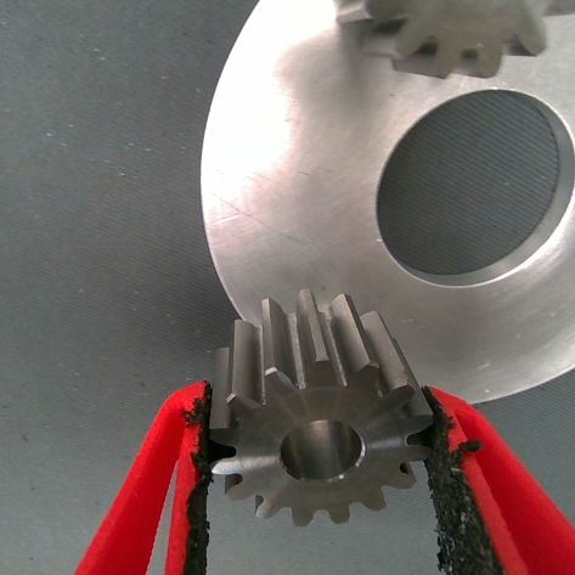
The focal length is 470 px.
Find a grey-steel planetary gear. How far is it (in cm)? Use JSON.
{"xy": [320, 407], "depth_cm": 8.1}
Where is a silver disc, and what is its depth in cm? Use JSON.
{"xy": [309, 118], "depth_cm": 10.8}
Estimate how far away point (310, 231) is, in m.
0.120
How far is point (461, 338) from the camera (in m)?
0.136
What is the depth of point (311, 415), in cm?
8.1
